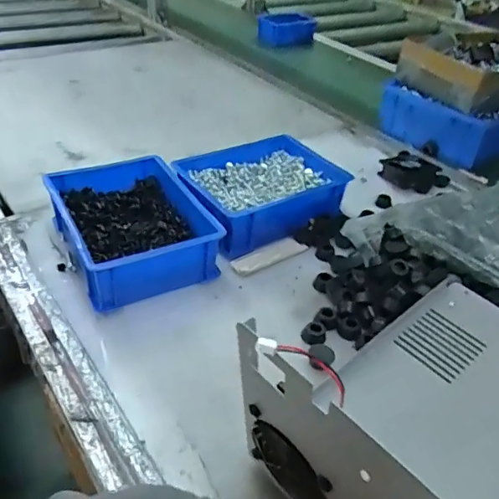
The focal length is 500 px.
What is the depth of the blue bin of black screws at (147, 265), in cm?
58.1
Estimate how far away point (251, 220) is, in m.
0.633
